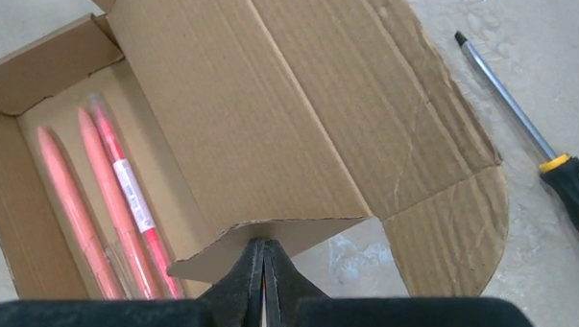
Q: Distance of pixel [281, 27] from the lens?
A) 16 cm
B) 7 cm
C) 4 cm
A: A)
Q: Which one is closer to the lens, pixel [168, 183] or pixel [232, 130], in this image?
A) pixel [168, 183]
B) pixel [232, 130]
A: B)
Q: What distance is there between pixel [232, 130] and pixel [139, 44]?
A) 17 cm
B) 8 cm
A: B)
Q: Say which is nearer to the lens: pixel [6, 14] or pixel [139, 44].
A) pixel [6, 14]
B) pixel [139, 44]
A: B)
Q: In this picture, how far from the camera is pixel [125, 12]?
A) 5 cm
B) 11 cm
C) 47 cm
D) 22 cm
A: D)
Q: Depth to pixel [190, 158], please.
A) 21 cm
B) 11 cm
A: A)
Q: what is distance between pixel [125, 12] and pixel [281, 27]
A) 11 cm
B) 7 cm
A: A)
